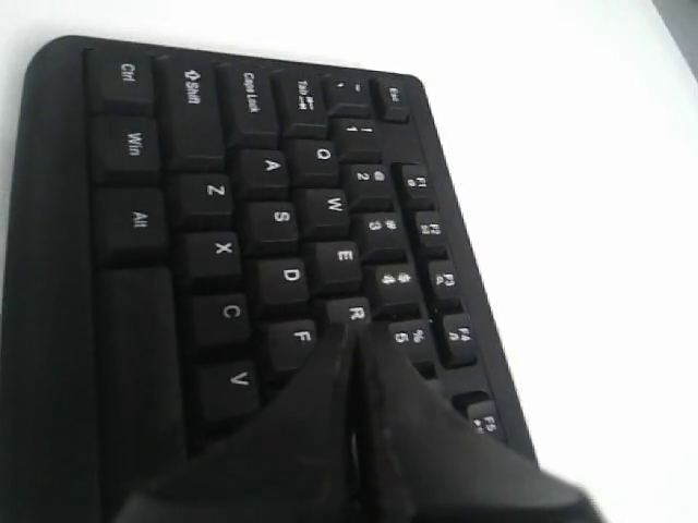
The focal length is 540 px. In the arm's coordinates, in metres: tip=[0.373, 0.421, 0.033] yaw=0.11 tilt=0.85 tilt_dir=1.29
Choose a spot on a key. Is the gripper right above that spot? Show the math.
Key: at (129, 215)
Where the gripper would land: (279, 412)
Offset right in the picture ≈ -0.052 m
Offset up in the picture ≈ 0.047 m
Picture right, in the arm's axes = (cos(yaw), sin(yaw)) = (cos(0.11), sin(0.11)) = (0.994, 0.110)
Picture up, in the arm's axes = (-sin(yaw), cos(yaw)) = (-0.110, 0.994)
Move = offset right × picture right + offset up × picture up = -0.052 × (0.994, 0.110) + 0.047 × (-0.110, 0.994) = (-0.057, 0.041) m
Target = tip + move = (0.373, 0.421) + (-0.057, 0.041) = (0.316, 0.462) m
Distance to move = √((-0.057)² + 0.041²) = 0.070 m
Lined up (within 0.02 m)? 0.070 ≥ 0.02, so no
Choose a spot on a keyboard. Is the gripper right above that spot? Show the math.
Keyboard: at (214, 207)
Where the gripper would land: (279, 412)
Offset right in the picture ≈ -0.030 m
Offset up in the picture ≈ 0.054 m
Picture right, in the arm's axes = (cos(yaw), sin(yaw)) = (cos(0.11), sin(0.11)) = (0.994, 0.110)
Picture up, in the arm's axes = (-sin(yaw), cos(yaw)) = (-0.110, 0.994)
Move = offset right × picture right + offset up × picture up = -0.030 × (0.994, 0.110) + 0.054 × (-0.110, 0.994) = (-0.036, 0.050) m
Target = tip + move = (0.373, 0.421) + (-0.036, 0.050) = (0.337, 0.471) m
Distance to move = √((-0.036)² + 0.050²) = 0.062 m
Lined up (within 0.02 m)? 0.062 ≥ 0.02, so no
